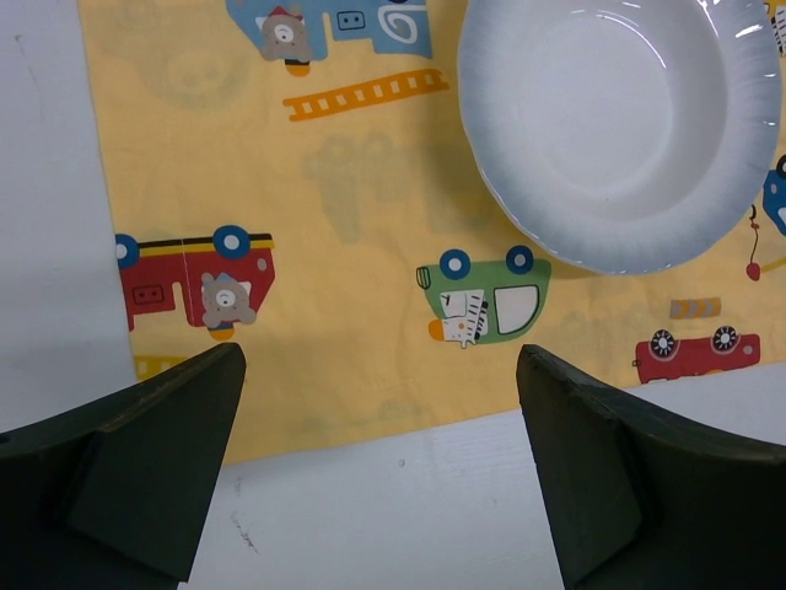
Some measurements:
I need to center on the plate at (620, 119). Shift left or right? Return JSON. Answer: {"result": "right"}
Lateral shift needed to align the end effector with the placemat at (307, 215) in metres? Return JSON. Positive means left. Answer: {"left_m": 0.042}
What's the distance from my viewpoint to the placemat in metres? Return JSON. Answer: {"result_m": 0.260}
